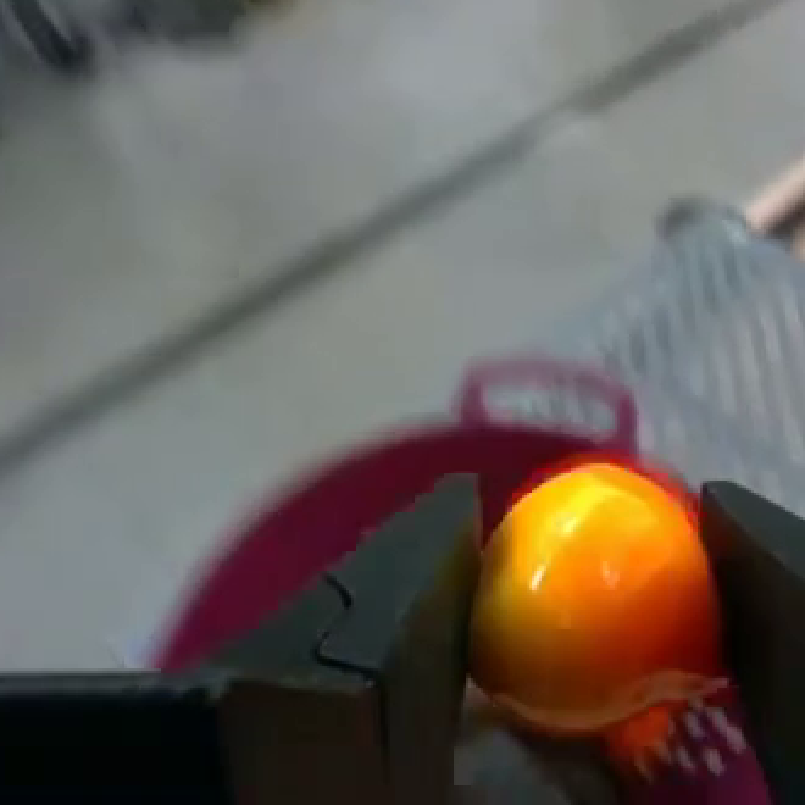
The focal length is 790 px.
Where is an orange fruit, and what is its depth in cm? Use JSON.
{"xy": [596, 598], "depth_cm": 8.1}
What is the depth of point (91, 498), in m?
1.47
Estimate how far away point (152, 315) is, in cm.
178.0
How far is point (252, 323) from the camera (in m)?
1.75
